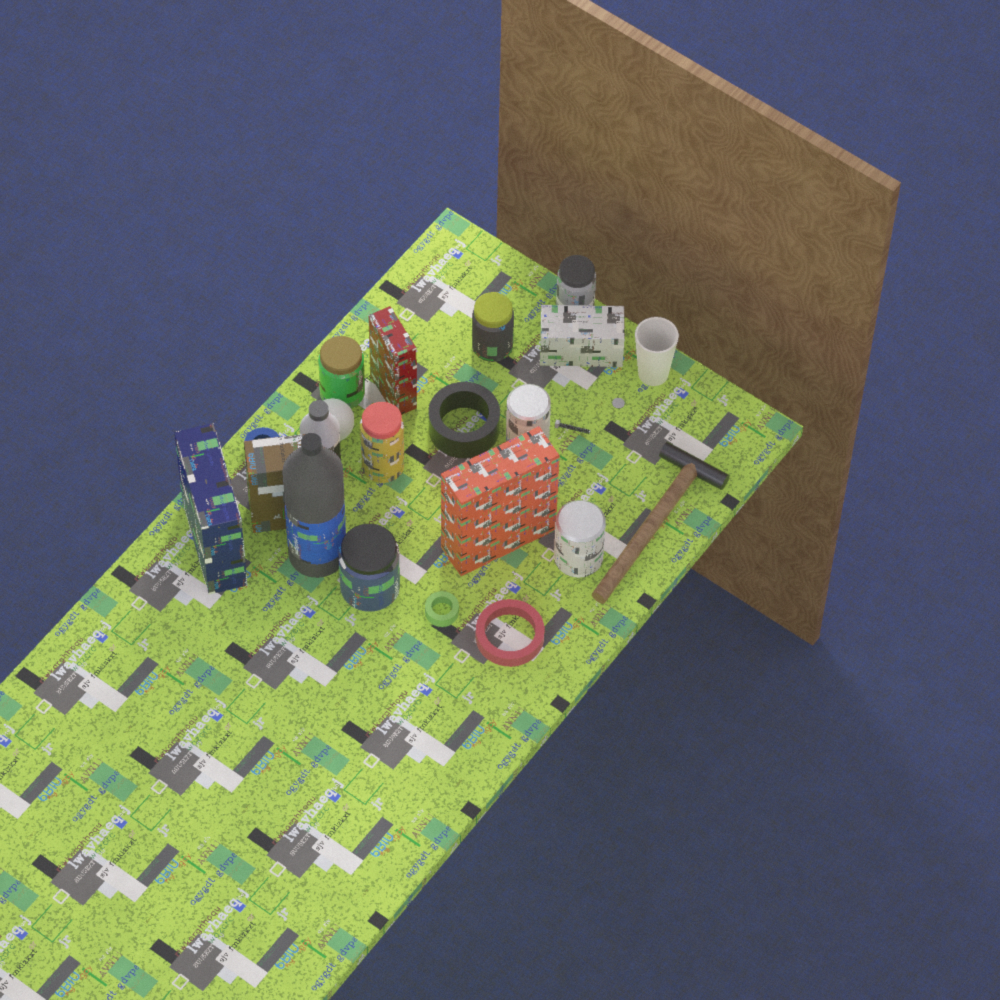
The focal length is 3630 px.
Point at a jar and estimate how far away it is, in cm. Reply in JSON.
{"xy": [369, 567], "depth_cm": 532.2}
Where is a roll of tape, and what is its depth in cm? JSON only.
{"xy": [469, 400], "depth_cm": 559.4}
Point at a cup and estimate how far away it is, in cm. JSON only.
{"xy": [655, 349], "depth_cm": 563.6}
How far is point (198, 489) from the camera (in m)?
5.302
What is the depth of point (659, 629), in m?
6.441
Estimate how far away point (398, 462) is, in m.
5.504
